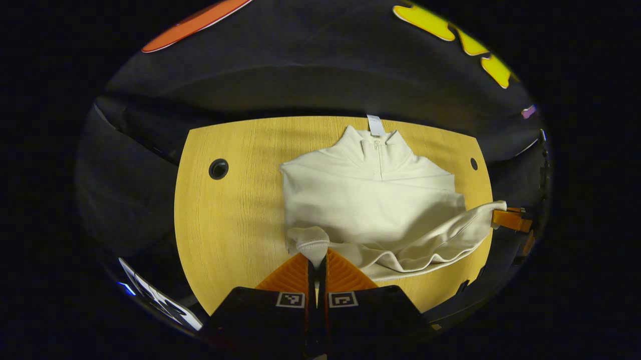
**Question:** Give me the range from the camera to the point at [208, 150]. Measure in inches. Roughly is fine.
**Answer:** approximately 12 in

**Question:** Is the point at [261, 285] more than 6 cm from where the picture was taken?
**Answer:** yes

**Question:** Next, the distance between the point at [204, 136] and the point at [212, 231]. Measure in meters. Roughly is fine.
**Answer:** approximately 0.26 m

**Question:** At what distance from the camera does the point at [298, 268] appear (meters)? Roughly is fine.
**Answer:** approximately 0.10 m

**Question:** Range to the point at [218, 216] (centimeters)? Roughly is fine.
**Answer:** approximately 27 cm

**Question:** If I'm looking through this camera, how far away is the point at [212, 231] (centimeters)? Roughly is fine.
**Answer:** approximately 26 cm

